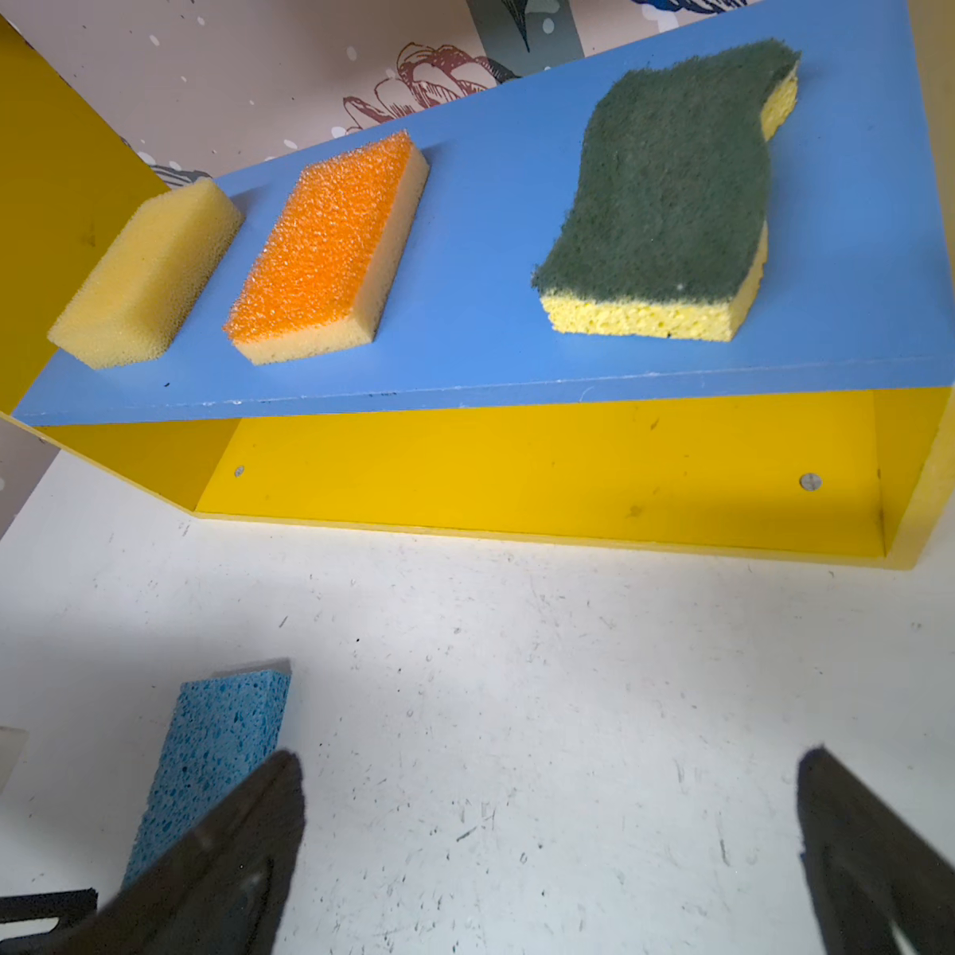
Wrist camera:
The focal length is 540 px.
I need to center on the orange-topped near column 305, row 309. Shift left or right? left
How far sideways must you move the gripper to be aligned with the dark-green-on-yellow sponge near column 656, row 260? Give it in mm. right 31
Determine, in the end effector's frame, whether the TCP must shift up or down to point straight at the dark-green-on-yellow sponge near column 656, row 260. up
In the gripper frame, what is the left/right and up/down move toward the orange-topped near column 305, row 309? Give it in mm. left 105, up 43
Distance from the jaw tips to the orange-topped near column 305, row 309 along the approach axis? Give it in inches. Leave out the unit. 6.7
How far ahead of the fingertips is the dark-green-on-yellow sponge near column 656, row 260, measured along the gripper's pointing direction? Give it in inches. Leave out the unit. 4.3
